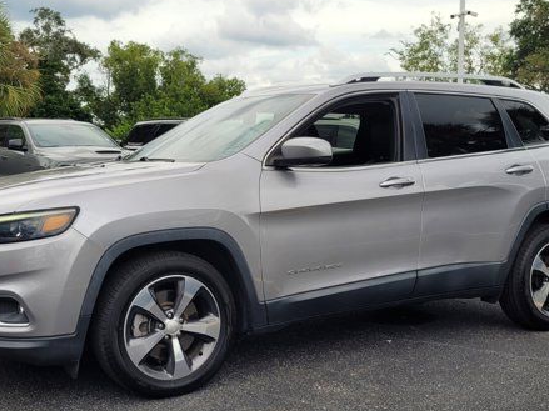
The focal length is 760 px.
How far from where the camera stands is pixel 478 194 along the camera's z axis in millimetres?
4826

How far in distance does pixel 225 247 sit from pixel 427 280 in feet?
4.60

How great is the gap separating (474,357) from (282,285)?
134 cm

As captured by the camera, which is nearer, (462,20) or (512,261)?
(512,261)

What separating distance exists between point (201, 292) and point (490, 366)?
177 cm

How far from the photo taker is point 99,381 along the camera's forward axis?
13.3ft

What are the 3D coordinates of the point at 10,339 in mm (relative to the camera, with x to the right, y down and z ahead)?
(-1242, 630, 3510)

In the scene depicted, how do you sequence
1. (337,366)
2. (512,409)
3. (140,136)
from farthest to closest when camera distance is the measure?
(140,136) → (337,366) → (512,409)

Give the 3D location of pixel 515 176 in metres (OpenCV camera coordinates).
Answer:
(1.57, -0.19, 4.99)

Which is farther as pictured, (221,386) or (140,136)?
(140,136)

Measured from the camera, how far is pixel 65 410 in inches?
144

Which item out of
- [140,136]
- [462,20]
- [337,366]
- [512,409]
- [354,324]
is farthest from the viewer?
[462,20]

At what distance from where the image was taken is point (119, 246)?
3606 mm

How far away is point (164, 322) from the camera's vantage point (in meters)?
3.77

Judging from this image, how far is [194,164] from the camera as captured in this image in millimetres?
4083

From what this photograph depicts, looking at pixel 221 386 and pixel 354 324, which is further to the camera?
pixel 354 324

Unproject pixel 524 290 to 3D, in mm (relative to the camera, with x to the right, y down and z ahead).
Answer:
(1649, 562, 5041)

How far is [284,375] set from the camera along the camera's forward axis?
166 inches

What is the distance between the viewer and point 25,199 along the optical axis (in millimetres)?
3601

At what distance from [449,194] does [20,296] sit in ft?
8.59

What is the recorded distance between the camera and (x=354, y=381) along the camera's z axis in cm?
411

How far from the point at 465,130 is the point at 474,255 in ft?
2.67

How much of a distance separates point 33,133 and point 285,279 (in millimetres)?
8394
